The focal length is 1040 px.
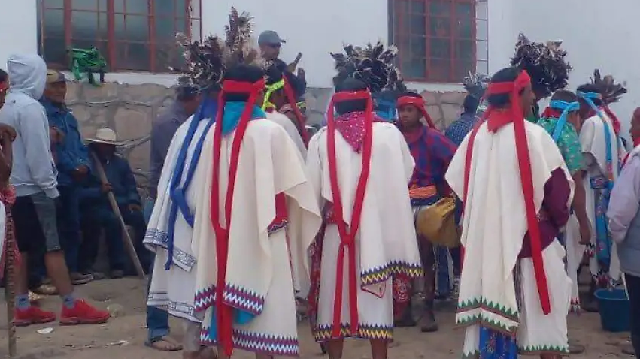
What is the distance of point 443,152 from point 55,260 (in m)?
2.81

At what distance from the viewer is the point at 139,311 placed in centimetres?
818

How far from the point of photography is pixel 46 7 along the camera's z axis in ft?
29.8

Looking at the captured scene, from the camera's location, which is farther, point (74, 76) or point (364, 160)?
point (74, 76)

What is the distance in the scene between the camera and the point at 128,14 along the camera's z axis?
9479mm

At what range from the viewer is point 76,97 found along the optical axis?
8.94 m

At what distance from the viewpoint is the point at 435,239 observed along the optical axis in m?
6.79

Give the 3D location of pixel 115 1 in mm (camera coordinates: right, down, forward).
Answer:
(-1783, -1580, 9400)

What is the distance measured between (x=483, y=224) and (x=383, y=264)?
0.73 m

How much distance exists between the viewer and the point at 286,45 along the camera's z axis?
10152mm

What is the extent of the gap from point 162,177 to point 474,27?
6717 mm

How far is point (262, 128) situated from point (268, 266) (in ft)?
2.40

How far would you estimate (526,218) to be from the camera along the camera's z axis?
5.11m

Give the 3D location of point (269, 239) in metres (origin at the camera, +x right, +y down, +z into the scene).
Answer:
(-0.26, 0.31, 5.57)

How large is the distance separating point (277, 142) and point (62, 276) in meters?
2.70

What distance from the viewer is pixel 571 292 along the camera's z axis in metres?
5.74

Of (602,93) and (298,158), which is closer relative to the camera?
(298,158)

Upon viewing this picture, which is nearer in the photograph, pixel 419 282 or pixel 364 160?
pixel 364 160

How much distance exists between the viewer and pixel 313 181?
5838 mm

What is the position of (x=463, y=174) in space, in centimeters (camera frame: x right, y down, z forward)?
(76, -2, 547)

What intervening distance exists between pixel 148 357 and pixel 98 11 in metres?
3.75
